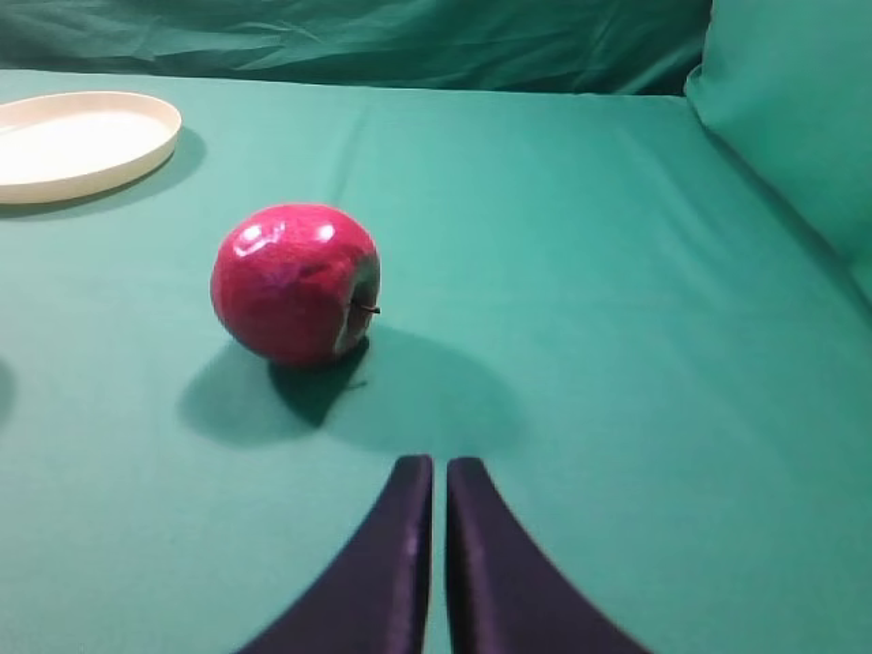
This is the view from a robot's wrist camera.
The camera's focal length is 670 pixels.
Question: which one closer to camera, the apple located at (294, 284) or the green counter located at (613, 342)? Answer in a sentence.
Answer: Between the apple located at (294, 284) and the green counter located at (613, 342), the one that comes first in depth is the apple.

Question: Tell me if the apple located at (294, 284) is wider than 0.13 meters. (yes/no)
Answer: no

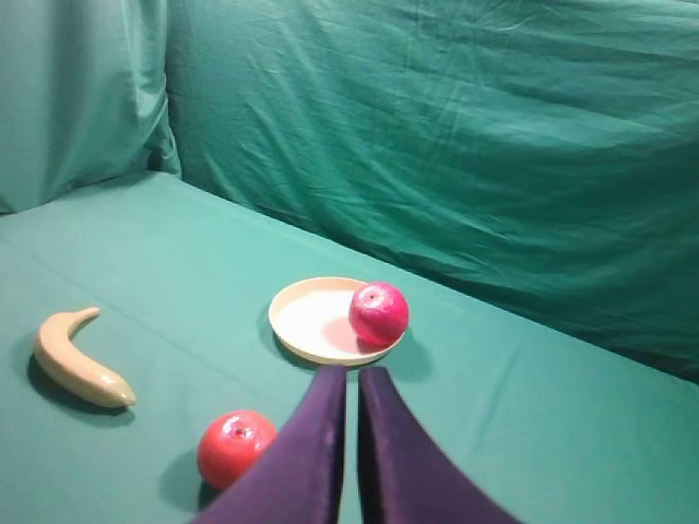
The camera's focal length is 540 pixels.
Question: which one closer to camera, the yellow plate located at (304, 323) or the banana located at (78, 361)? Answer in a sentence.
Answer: Between the yellow plate located at (304, 323) and the banana located at (78, 361), the one that comes first in depth is the banana.

